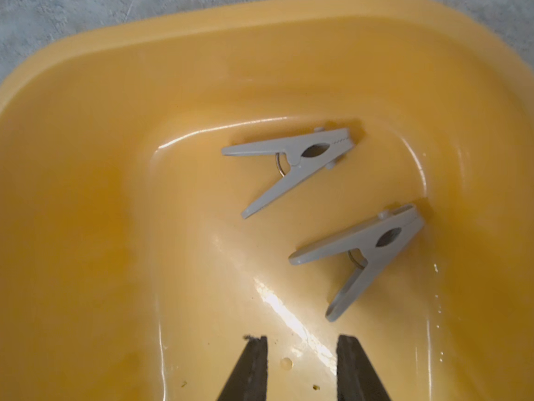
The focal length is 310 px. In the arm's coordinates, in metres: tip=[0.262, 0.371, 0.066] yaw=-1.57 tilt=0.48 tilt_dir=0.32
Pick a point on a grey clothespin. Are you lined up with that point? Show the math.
Grey clothespin: pixel (381, 235)
Spot straight below the gripper: (320, 293)
Offset right in the image ≈ 0.025 m
Offset up in the image ≈ 0.026 m
Image right, in the arm's axes = (cos(yaw), sin(yaw)) = (cos(-1.57), sin(-1.57)) = (0.001, -1.000)
Image up, in the arm's axes = (-sin(yaw), cos(yaw)) = (1.000, 0.001)
Move = offset right × image right + offset up × image up = 0.025 × (0.001, -1.000) + 0.026 × (1.000, 0.001) = (0.026, -0.025) m
Target = tip + move = (0.262, 0.371) + (0.026, -0.025) = (0.288, 0.346) m
Length of the move = √(0.026² + (-0.025)²) = 0.036 m
Lined up (within 0.02 m)? 0.036 ≥ 0.02, so no
